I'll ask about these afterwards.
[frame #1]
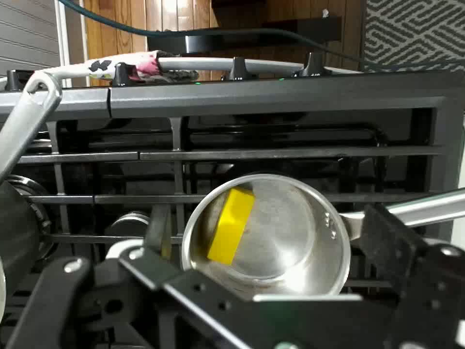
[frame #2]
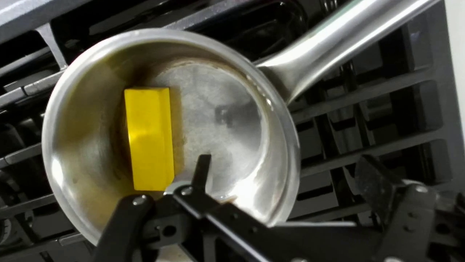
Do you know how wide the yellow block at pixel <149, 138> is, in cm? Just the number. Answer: 3.4
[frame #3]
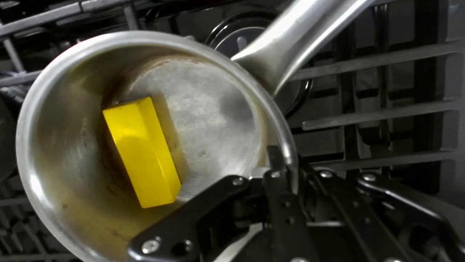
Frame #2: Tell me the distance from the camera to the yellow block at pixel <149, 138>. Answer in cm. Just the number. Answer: 20.7
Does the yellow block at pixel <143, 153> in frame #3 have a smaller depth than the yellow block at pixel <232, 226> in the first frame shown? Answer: yes
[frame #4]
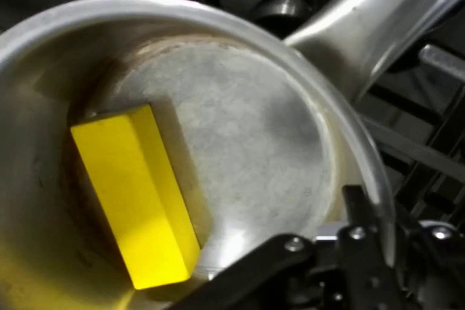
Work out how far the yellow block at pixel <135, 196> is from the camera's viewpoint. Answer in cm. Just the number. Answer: 20.4
